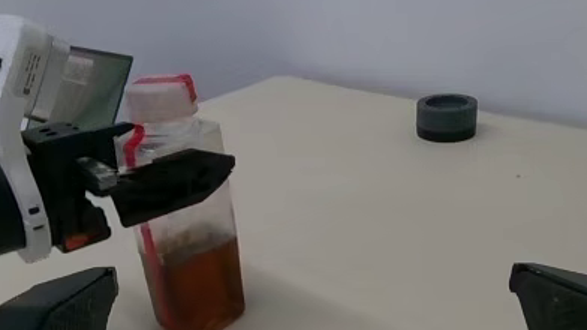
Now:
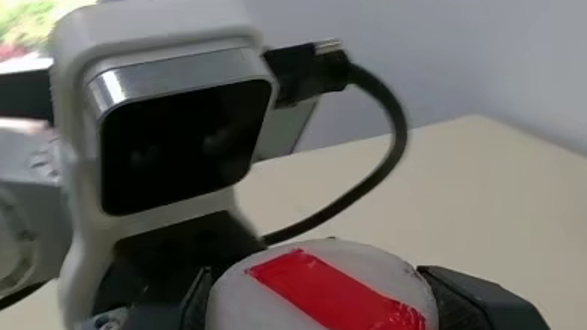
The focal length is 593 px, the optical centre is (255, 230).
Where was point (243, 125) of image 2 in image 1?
moved
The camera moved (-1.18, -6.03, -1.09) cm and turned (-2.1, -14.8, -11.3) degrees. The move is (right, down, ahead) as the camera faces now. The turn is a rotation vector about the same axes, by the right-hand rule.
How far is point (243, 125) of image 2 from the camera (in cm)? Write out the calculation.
In image 1: it moved, so can't triangulate
Depth ~ 13.9 cm
